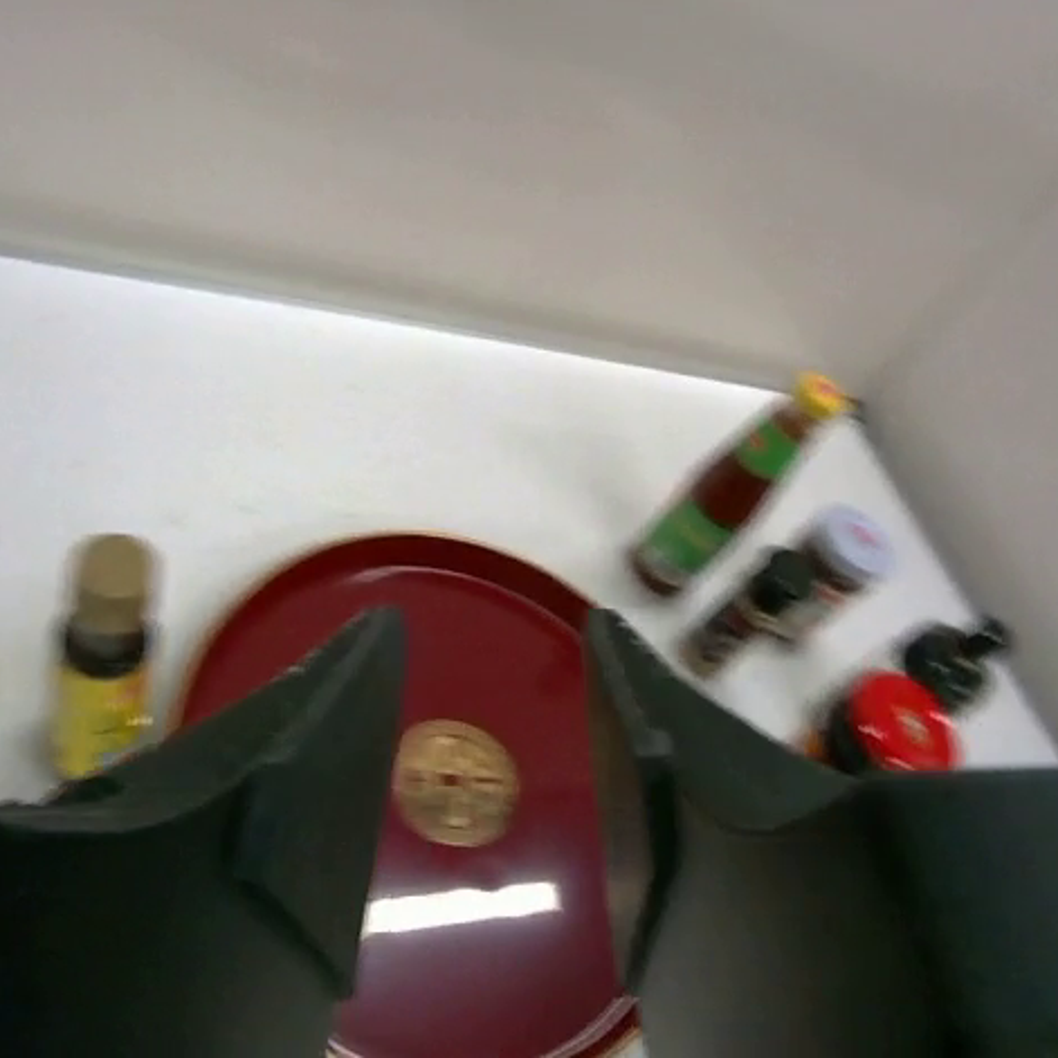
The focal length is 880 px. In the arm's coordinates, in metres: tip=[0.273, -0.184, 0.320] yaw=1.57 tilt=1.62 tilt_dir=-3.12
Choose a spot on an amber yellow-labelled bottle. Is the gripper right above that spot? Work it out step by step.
Amber yellow-labelled bottle: pixel (102, 681)
Spot straight below the gripper: (199, 1036)
Gap right in the picture ≈ -0.073 m
Gap up in the picture ≈ 0.093 m
Picture right, in the arm's axes = (cos(yaw), sin(yaw)) = (cos(1.57), sin(1.57)) = (0.001, 1.000)
Picture up, in the arm's axes = (-sin(yaw), cos(yaw)) = (-1.000, 0.001)
Move = gap right · picture right + gap up · picture up = -0.073 · (0.001, 1.000) + 0.093 · (-1.000, 0.001) = (-0.093, -0.073) m
Target = tip + move = (0.273, -0.184) + (-0.093, -0.073) = (0.180, -0.257) m
Length of the move = √((-0.093)² + (-0.073)²) = 0.118 m
Lined up (within 0.02 m)? 0.118 ≥ 0.02, so no
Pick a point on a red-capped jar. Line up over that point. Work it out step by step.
Red-capped jar: pixel (886, 722)
Spot straight below the gripper: (199, 1036)
Gap right in the picture ≈ 0.288 m
Gap up in the picture ≈ 0.140 m
Picture right, in the arm's axes = (cos(yaw), sin(yaw)) = (cos(1.57), sin(1.57)) = (0.001, 1.000)
Picture up, in the arm's axes = (-sin(yaw), cos(yaw)) = (-1.000, 0.001)
Move = gap right · picture right + gap up · picture up = 0.288 · (0.001, 1.000) + 0.140 · (-1.000, 0.001) = (-0.140, 0.288) m
Target = tip + move = (0.273, -0.184) + (-0.140, 0.288) = (0.133, 0.104) m
Length of the move = √((-0.140)² + 0.288²) = 0.320 m
Lined up before moving (within 0.02 m)? 0.320 ≥ 0.02, so no
